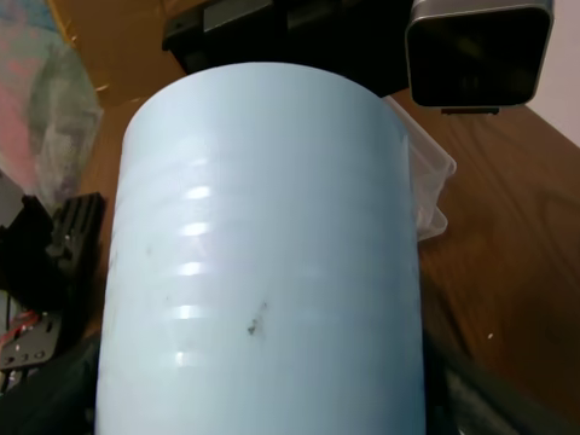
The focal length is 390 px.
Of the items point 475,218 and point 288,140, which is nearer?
point 288,140

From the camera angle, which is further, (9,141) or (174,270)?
(9,141)

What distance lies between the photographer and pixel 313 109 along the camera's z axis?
0.087 meters

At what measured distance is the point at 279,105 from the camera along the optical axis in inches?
3.33

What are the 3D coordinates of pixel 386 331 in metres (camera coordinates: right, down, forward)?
(0.019, 0.023, 0.080)

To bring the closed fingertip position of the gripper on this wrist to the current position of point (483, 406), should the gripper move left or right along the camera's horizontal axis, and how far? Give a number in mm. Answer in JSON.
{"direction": "right", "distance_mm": 40}

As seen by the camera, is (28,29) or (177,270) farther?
(28,29)

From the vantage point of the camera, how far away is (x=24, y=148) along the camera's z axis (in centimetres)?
92.9

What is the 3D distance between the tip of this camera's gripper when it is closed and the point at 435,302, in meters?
0.402

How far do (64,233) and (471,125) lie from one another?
0.675 metres

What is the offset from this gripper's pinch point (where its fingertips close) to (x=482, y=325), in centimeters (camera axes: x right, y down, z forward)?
(21.0, 7.9, 33.7)

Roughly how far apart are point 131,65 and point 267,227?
3.007 feet

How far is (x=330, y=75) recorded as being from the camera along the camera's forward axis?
0.092 m

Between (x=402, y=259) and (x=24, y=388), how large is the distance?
0.079m

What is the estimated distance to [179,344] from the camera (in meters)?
0.070

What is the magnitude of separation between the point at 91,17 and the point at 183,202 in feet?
2.924

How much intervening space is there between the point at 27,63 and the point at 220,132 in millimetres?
982

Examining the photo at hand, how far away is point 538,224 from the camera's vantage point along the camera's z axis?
1.713 feet

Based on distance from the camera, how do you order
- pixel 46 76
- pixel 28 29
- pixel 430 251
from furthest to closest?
pixel 46 76
pixel 28 29
pixel 430 251

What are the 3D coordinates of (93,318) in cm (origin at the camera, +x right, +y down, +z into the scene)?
(-25.0, 12.9, 47.6)

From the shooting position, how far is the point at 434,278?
0.477 m

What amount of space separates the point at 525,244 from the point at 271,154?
20.10 inches

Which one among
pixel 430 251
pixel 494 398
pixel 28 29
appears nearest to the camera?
pixel 494 398

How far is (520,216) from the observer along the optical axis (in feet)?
1.747

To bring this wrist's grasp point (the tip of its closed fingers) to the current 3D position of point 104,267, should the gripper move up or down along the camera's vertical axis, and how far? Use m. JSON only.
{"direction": "down", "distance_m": 0.037}

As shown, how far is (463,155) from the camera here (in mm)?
630

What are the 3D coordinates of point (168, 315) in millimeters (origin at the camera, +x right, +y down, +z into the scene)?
(-23, 19, 72)
